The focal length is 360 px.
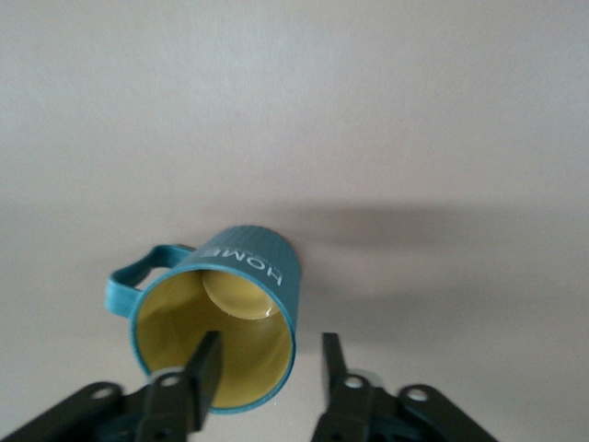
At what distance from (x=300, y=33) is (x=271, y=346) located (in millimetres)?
205

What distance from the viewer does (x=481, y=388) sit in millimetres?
278

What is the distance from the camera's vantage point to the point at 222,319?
0.256m

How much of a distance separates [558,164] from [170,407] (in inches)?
10.65

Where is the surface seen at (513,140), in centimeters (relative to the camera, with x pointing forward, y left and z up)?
(23.9, -14.6, 5.5)

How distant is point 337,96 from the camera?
0.240m

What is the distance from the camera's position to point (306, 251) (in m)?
0.266

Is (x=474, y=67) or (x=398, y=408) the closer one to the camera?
(x=398, y=408)

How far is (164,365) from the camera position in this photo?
194 mm

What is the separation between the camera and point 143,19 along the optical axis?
9.38 inches

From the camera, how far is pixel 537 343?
10.51 inches

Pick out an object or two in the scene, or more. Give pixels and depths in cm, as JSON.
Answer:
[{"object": "dark teal ribbed cup", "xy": [241, 298], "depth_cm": 26.3}]

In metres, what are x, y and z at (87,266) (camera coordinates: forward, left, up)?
(0.281, 0.166, -0.035)

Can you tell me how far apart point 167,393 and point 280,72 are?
204mm

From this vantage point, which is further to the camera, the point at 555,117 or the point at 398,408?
the point at 555,117

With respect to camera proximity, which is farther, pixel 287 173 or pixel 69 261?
pixel 69 261

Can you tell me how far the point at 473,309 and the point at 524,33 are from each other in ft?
0.626

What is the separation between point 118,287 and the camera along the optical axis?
213mm
